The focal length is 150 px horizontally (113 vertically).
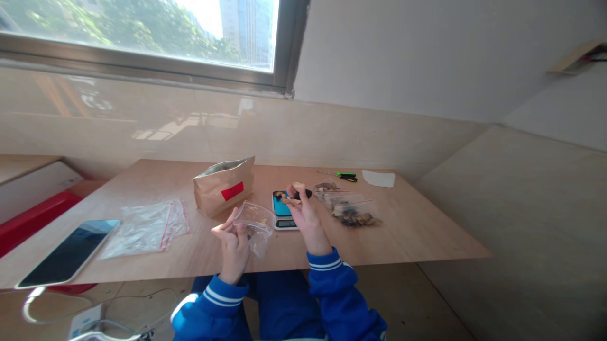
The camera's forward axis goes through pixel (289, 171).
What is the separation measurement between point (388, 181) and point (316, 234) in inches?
23.10

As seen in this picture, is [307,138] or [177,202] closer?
[177,202]

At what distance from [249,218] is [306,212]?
15.7 cm

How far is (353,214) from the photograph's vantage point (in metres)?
0.491

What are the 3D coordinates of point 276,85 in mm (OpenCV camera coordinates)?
(-42, -363, 482)

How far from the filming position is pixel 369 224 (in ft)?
1.607

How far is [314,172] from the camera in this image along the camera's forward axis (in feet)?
2.367

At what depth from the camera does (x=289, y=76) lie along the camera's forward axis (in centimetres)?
46.1

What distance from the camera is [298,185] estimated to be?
0.388 metres

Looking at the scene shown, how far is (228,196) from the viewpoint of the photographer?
430 mm

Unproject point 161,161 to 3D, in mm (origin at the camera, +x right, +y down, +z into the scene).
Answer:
(-551, -58, 651)

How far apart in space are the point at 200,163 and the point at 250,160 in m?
0.381

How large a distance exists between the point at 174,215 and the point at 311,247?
1.301 ft

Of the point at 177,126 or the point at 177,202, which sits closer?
the point at 177,202

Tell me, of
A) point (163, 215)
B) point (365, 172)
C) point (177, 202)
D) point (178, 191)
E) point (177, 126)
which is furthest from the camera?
point (177, 126)

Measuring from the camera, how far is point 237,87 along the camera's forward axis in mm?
473

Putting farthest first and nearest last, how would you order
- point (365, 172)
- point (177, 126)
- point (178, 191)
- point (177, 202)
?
point (177, 126) > point (365, 172) > point (178, 191) > point (177, 202)

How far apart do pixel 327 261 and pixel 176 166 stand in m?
0.697

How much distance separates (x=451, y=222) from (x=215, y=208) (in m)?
0.812

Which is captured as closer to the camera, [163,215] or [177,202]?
[163,215]

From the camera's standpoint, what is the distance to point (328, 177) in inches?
27.56

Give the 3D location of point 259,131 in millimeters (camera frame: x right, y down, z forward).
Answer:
(-123, -220, 624)

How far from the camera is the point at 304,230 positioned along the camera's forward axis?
12.68 inches
